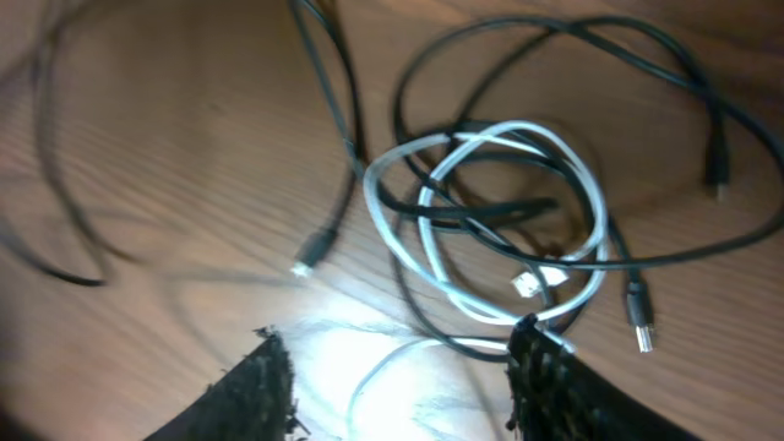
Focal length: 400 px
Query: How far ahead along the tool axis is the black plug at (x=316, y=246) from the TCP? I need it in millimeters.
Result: 146 millimetres
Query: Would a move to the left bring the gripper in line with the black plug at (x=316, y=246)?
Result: yes
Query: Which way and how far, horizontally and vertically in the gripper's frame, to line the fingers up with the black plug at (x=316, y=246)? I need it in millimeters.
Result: left: 46 millimetres, down: 48 millimetres
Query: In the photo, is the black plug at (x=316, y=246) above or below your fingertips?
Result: above
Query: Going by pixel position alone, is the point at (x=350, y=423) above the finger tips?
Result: no
